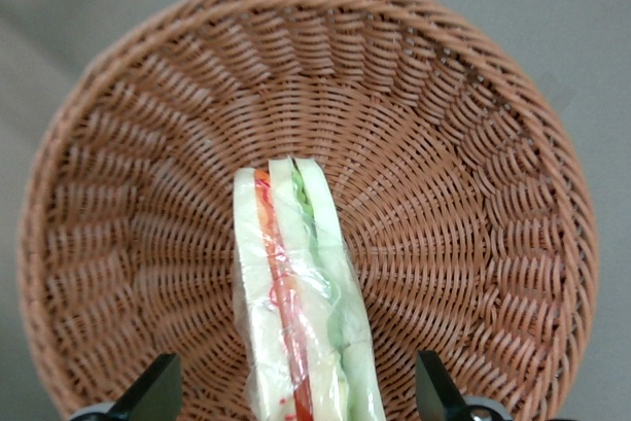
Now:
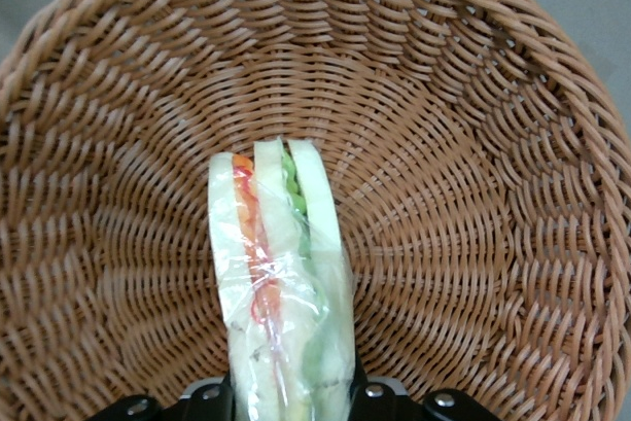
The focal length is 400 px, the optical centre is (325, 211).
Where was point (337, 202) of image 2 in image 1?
[338, 209]
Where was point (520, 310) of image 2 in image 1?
[496, 300]
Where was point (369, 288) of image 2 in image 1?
[366, 282]
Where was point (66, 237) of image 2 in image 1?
[110, 239]
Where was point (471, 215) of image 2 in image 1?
[453, 219]
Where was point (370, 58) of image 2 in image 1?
[366, 87]
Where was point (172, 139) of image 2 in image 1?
[199, 156]
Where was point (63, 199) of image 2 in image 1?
[108, 207]
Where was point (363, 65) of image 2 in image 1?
[360, 93]
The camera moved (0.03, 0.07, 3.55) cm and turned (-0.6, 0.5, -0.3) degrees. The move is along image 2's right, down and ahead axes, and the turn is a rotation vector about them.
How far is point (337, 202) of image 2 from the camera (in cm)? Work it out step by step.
Match in image 1: (338, 209)
Lens distortion: small
Without the rotation = (338, 209) rotated by (0.6, -0.5, 0.3) degrees = (335, 205)
Shift in y = 205 − 202 = 3 px, too small to triangulate
Estimated depth ≈ 20.7 cm
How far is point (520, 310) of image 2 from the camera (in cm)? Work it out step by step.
Match in image 1: (496, 300)
Lens distortion: small
Without the rotation = (496, 300) rotated by (0.6, -0.5, 0.3) degrees = (491, 296)
Shift in x = 491 − 520 = -29 px
Pixels from centre = 491 − 325 = 166 px
Depth = (focal length × move right − pixels from centre × move ahead) ÷ shift = (400 × 0.03 − 166 × 3.55) ÷ (-29) = (12 − 589.3) ÷ (-29) = -577.3 ÷ (-29) = 19.9 cm
